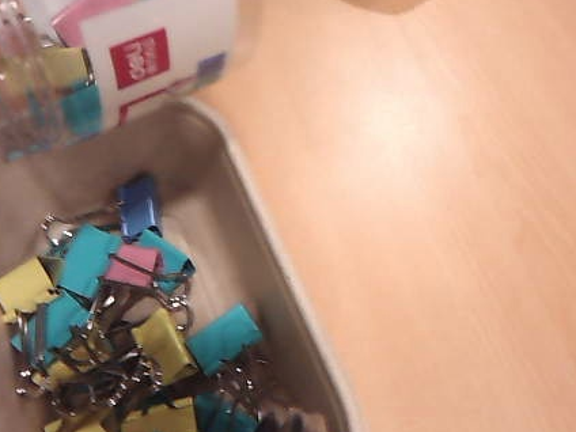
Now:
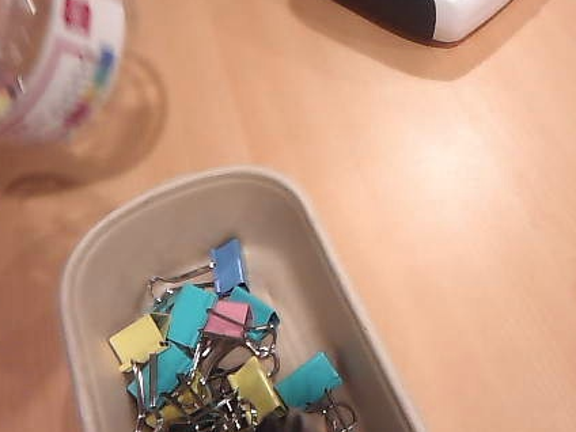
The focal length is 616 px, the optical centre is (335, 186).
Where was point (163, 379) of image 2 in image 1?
[53, 332]
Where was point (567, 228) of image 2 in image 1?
[512, 178]
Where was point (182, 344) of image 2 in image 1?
[77, 293]
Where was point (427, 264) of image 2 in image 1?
[362, 211]
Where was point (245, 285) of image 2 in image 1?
[156, 229]
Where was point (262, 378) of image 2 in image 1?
[171, 332]
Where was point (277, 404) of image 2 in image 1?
[187, 361]
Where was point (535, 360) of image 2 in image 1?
[472, 316]
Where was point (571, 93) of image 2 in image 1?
[523, 34]
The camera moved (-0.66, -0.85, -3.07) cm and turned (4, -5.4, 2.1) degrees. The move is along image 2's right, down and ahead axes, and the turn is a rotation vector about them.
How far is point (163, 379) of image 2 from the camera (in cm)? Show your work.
In image 1: (53, 332)
Lens distortion: small
Without the rotation = (53, 332) rotated by (-4, 5.4, -2.1) degrees = (122, 381)
Disparity in x = 122 - 163 = -41 px
Pixels from centre = 122 - 335 = -213 px
Depth = (focal length * move right - pixels from centre * move ahead) / disparity = (616 * (-0.66) - (-213) * (-3.07)) / (-41) = (-406.56 - 653.91) / (-41) = -1060.47 / (-41) = 25.9 cm
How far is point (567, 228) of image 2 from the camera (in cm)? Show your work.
In image 1: (512, 178)
Lens distortion: small
Without the rotation = (512, 178) rotated by (-4, 5.4, -2.1) degrees = (577, 214)
Disparity in y = 214 - 228 = -14 px
Pixels from centre = 214 - 186 = 28 px
Depth = (focal length * move down - pixels from centre * move ahead) / disparity = (616 * (-0.85) - 28 * (-3.07)) / (-14) = (-523.6 - (-85.96)) / (-14) = -437.64 / (-14) = 31.3 cm
